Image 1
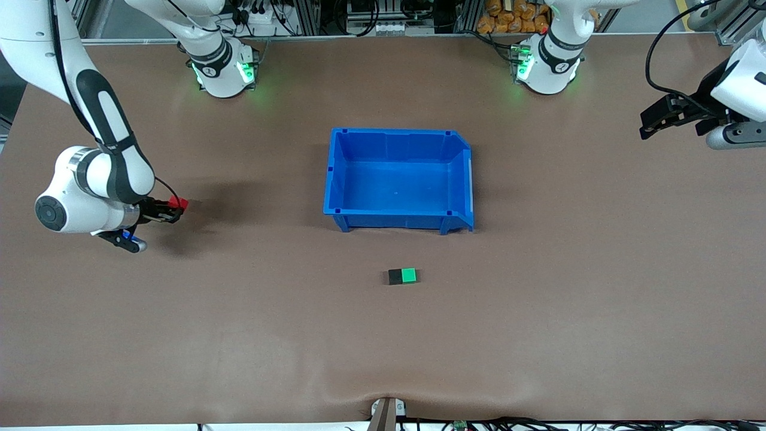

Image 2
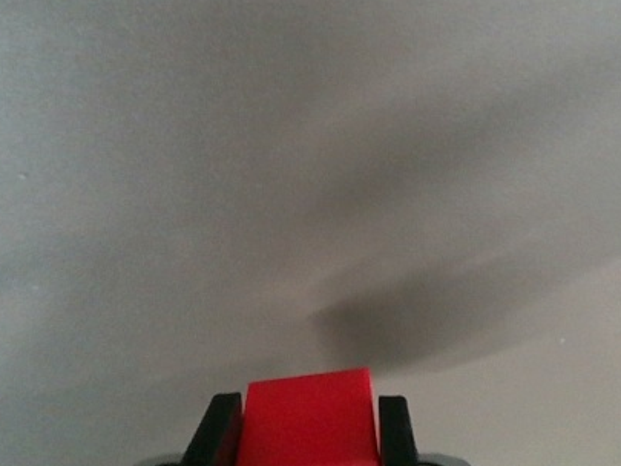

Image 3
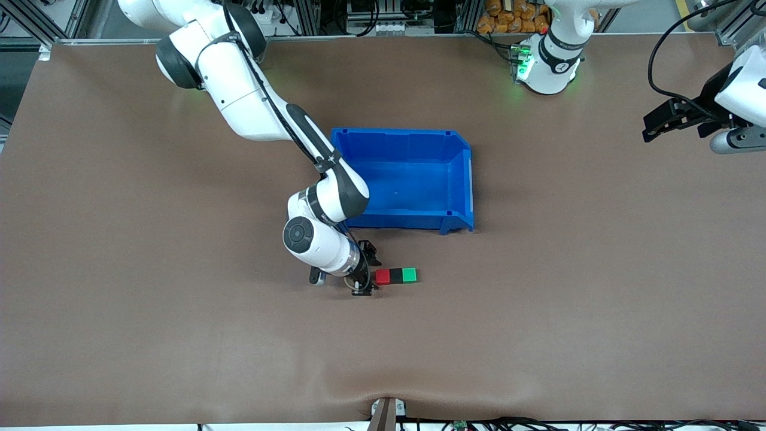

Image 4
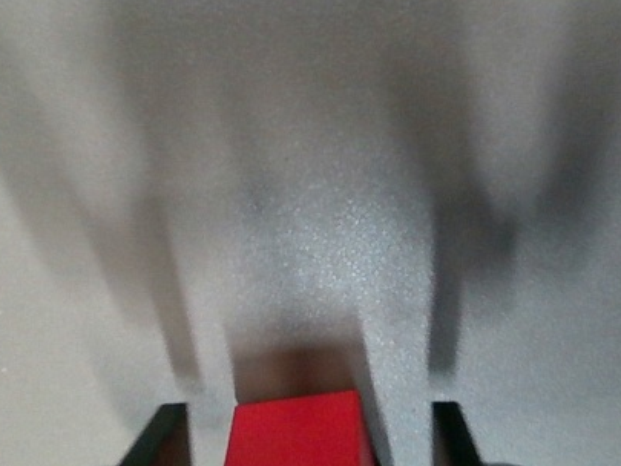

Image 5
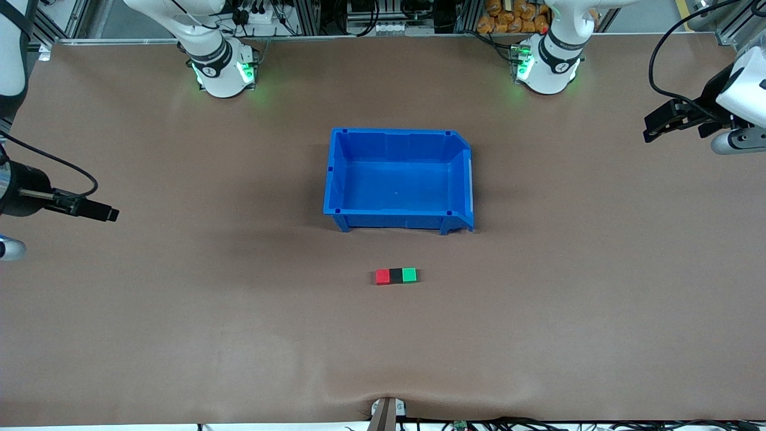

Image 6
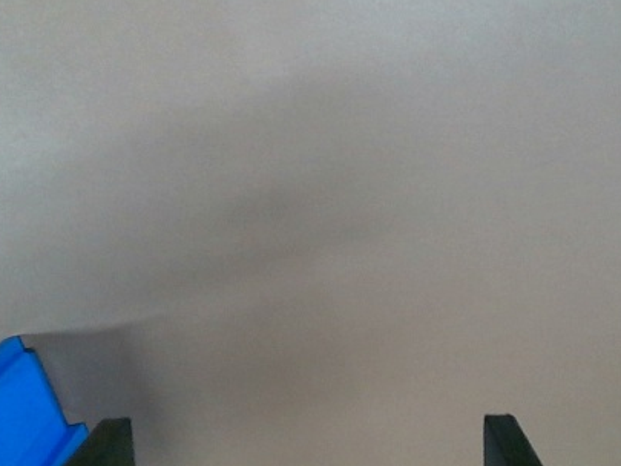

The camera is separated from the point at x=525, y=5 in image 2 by 138 mm.
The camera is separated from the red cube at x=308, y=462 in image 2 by 140 mm.
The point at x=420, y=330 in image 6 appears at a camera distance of 604 mm.
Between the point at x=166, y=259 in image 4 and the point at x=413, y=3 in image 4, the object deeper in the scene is the point at x=166, y=259 in image 4.
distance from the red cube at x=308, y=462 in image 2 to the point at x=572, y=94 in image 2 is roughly 114 mm
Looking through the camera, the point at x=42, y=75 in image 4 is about 126 mm away.
